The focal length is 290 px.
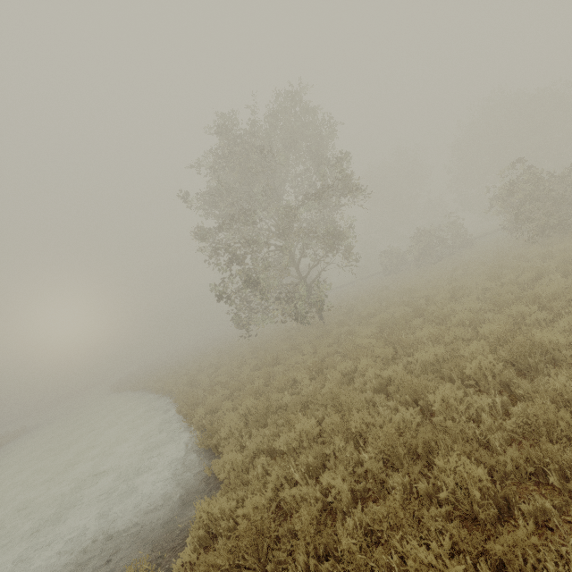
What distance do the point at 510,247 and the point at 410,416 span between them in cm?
1613

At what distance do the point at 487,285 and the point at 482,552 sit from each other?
10.5 metres

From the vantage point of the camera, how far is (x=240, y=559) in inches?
143

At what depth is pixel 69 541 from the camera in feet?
22.0

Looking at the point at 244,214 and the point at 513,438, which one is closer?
the point at 513,438

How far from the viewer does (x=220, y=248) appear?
15.4 m

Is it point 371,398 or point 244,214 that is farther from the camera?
point 244,214

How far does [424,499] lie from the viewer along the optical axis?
3.66 metres

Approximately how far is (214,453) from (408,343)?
6341 millimetres

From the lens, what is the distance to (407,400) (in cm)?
579

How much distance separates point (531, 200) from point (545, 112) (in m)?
21.9

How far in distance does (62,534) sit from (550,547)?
1001 cm

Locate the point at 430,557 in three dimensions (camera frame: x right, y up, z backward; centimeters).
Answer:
(135, -253, -267)

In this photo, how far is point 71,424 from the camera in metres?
25.5

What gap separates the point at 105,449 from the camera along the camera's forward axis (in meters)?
13.5

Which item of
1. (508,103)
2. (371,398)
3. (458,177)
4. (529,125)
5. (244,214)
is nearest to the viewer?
(371,398)

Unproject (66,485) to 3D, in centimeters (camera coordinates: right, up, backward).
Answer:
(-825, -751, -1076)

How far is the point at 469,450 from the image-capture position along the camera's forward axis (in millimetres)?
3793

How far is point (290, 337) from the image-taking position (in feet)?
62.0

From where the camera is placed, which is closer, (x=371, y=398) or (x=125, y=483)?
(x=371, y=398)

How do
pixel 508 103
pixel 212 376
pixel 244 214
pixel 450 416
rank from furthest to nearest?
pixel 508 103, pixel 212 376, pixel 244 214, pixel 450 416
